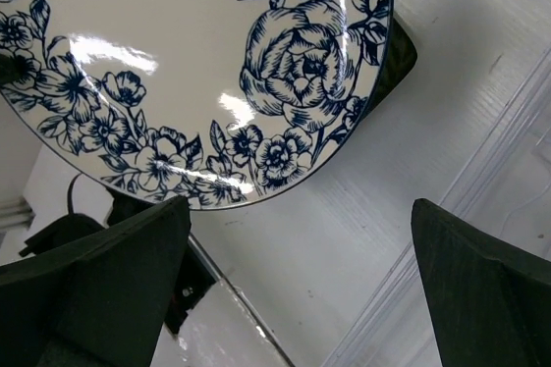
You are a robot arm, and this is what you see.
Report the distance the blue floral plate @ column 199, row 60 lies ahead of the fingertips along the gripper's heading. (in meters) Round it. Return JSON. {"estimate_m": 0.08}
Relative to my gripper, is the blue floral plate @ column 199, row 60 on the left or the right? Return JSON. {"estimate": "left"}
